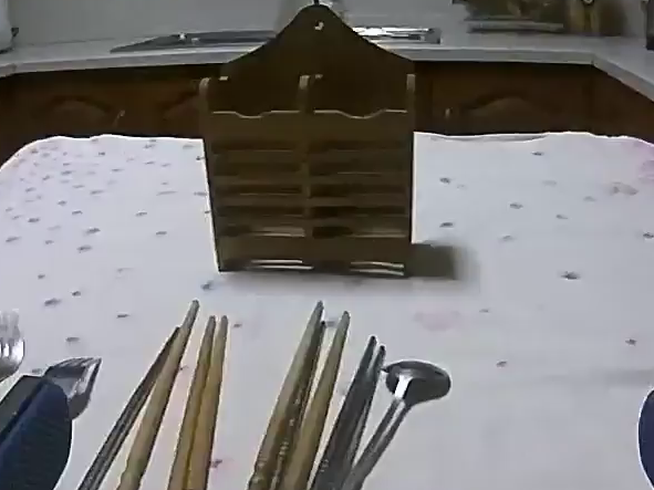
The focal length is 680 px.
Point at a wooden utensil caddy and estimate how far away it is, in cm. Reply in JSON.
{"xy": [310, 117], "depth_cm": 46.0}
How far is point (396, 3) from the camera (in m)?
2.010
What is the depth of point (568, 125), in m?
1.513
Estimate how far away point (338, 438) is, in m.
0.306
